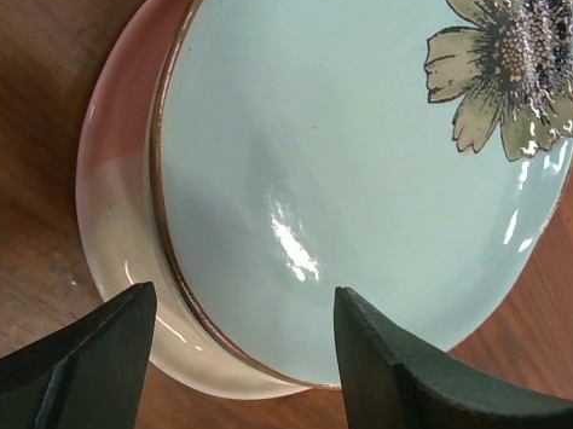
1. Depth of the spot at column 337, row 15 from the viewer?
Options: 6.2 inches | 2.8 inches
6.2 inches
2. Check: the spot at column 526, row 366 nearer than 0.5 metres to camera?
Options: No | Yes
Yes
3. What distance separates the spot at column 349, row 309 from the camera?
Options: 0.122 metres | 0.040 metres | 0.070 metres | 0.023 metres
0.122 metres
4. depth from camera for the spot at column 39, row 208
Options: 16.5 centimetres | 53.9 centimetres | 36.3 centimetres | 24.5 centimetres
16.5 centimetres
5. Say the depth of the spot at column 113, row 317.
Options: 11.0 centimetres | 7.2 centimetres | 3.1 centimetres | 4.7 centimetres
11.0 centimetres
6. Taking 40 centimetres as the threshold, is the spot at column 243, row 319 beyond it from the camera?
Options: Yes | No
No
